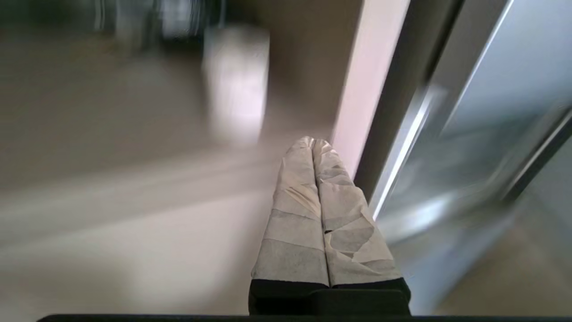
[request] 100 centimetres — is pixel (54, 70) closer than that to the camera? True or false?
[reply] true
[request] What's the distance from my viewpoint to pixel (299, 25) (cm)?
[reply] The distance from the camera to pixel (299, 25) is 42.3 centimetres.
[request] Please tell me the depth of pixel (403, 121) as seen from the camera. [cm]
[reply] In camera coordinates, pixel (403, 121) has a depth of 43.5 centimetres.
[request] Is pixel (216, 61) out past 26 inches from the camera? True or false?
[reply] false
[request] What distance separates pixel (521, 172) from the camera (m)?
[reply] From the viewpoint of this photo, pixel (521, 172) is 0.774 metres away.
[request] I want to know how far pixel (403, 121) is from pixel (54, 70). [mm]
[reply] Going straight from pixel (403, 121) to pixel (54, 70) covers 559 millimetres.
